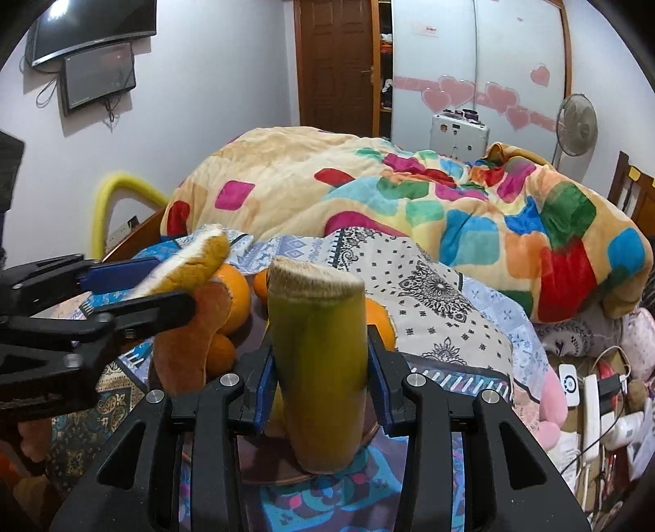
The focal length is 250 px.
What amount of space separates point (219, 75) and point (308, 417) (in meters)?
2.008

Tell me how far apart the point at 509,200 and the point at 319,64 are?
7.810ft

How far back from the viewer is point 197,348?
0.466 feet

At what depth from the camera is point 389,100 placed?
154.0cm

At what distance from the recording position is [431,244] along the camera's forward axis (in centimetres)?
39.9

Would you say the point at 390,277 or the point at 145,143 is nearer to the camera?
the point at 390,277

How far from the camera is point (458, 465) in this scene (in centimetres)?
11.5

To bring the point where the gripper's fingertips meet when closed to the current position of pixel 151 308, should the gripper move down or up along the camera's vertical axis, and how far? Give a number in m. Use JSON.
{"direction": "up", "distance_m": 0.020}

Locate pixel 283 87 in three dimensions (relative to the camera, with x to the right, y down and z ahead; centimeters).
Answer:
(-37.4, -187.5, 206.9)

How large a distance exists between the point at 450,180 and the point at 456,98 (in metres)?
1.249

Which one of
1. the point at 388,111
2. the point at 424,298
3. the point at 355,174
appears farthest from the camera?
the point at 388,111

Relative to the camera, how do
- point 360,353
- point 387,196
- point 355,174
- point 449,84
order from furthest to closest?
point 449,84
point 355,174
point 387,196
point 360,353

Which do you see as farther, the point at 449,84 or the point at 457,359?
the point at 449,84

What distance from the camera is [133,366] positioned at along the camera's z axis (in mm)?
185

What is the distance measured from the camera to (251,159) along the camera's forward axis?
615mm

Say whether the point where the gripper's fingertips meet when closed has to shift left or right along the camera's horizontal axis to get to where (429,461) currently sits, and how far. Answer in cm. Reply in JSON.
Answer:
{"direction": "right", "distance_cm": 2.5}

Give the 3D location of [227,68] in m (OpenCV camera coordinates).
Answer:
(-0.680, -1.491, 1.328)

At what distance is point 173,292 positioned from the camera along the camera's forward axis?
0.340 feet

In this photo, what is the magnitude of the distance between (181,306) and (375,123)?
1975mm

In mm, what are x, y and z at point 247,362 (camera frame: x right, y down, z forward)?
(-27, 34, 87)

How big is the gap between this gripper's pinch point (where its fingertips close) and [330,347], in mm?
50

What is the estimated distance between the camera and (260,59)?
1.609 m

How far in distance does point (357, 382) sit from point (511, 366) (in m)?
0.197

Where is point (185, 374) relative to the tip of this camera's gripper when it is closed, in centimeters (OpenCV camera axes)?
(-8.9, 3.1, 1.0)

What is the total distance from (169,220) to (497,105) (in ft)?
6.765

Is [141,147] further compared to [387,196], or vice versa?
[141,147]

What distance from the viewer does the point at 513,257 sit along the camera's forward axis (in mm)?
350
